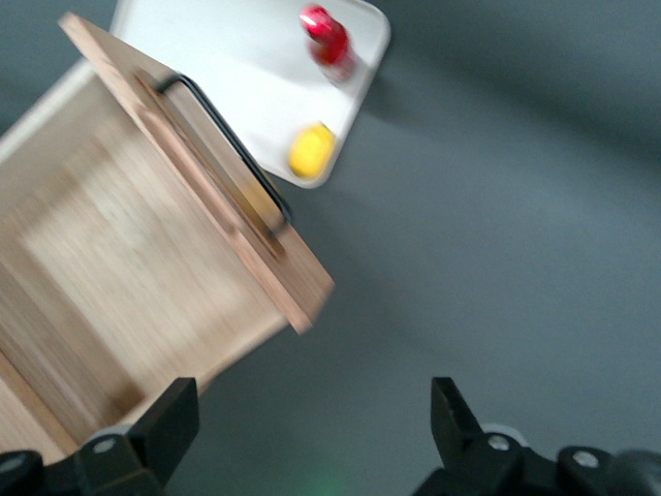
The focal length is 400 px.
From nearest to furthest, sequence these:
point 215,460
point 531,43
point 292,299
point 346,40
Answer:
1. point 292,299
2. point 346,40
3. point 531,43
4. point 215,460

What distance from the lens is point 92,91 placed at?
0.999 feet

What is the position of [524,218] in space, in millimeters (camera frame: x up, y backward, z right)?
(44, -579, 276)

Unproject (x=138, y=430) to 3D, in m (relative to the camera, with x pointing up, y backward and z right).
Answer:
(-0.050, -0.108, -0.054)

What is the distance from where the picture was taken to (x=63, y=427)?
38.4cm

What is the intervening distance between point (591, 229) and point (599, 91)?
19.1 cm

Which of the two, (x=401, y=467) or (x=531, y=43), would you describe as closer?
(x=531, y=43)

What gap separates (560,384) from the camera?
61.7 cm

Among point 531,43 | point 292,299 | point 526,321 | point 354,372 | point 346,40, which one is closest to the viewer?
point 292,299

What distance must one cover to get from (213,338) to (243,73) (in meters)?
0.401

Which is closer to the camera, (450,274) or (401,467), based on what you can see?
(450,274)

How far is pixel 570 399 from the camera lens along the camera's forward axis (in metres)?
0.620

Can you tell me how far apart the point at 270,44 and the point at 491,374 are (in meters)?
0.605

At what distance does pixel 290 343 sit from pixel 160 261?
32.1 cm

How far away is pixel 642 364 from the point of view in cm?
59.6

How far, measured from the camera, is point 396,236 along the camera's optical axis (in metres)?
0.606

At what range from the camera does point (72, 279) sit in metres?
0.399

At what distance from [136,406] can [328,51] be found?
0.435m

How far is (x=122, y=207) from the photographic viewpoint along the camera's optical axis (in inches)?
15.12

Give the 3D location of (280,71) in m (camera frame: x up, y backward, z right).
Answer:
(0.259, -0.581, -0.080)

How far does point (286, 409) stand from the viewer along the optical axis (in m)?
0.682

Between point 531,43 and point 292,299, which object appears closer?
point 292,299

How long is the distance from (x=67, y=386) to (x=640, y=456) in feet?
1.578
